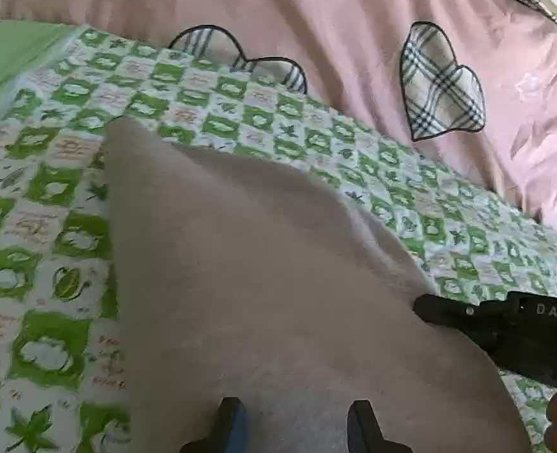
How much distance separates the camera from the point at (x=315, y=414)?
Approximately 5.5 inches.
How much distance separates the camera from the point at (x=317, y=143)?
Approximately 18.9 inches.
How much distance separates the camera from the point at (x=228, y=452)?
Approximately 3.3 inches.
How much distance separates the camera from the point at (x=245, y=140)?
Approximately 16.0 inches.
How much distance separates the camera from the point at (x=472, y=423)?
Approximately 7.2 inches.
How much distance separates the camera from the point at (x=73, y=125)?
Approximately 12.3 inches.
